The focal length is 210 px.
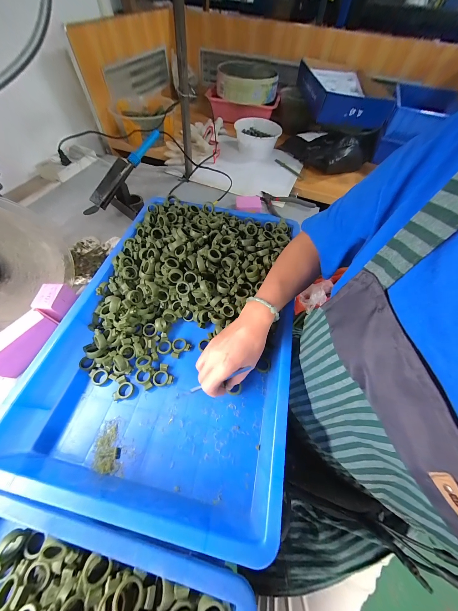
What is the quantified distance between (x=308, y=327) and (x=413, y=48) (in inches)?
46.80

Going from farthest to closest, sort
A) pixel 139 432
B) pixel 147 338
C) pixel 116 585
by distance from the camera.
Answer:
pixel 147 338 > pixel 139 432 > pixel 116 585

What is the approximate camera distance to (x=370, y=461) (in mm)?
259

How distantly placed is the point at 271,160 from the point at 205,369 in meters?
0.814

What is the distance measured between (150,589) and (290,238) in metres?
0.562

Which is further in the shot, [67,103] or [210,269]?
[67,103]

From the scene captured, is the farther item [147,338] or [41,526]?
[147,338]

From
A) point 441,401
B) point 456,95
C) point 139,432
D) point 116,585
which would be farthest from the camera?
point 456,95

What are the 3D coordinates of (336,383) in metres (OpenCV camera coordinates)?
(0.133, 0.096, 0.255)

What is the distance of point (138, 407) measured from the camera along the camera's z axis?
345 millimetres

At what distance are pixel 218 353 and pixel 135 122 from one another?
89.4cm

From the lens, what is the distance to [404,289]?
0.187 meters

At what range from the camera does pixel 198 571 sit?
20.8 centimetres

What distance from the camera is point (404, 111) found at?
0.662m

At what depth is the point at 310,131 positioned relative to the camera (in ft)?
2.466

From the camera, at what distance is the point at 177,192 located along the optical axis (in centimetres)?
71.4

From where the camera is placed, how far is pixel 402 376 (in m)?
0.184

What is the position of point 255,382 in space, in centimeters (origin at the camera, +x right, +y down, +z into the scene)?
(4.7, 13.7, 36.9)

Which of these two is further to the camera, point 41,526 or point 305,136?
point 305,136

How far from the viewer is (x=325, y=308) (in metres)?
0.275

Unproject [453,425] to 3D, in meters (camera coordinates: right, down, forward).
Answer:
(0.165, 0.088, 0.152)

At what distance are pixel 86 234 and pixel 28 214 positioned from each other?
0.520ft

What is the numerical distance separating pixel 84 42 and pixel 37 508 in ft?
4.026
